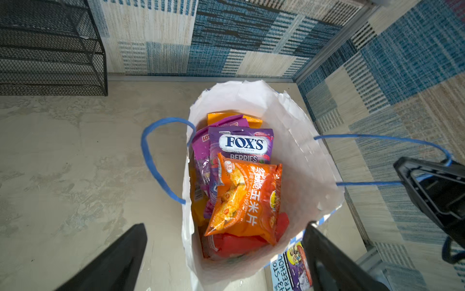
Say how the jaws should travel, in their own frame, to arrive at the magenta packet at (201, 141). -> 4 cm to the left, 6 cm down and 23 cm forward
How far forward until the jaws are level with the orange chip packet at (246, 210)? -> Roughly 13 cm
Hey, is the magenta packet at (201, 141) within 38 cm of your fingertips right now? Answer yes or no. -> Yes
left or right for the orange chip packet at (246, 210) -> Right
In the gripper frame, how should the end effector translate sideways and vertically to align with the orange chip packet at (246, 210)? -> 4 cm to the right and 13 cm down
